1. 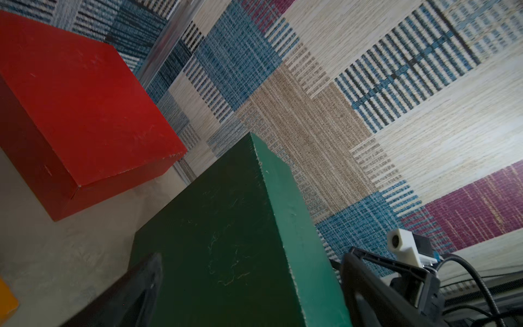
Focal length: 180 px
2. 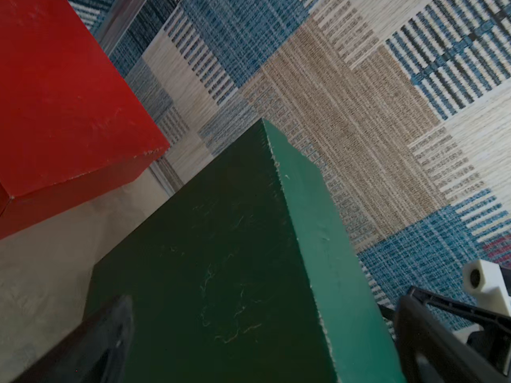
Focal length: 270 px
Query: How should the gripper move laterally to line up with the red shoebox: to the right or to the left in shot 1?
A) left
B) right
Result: A
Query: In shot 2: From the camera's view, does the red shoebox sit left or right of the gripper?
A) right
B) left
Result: B
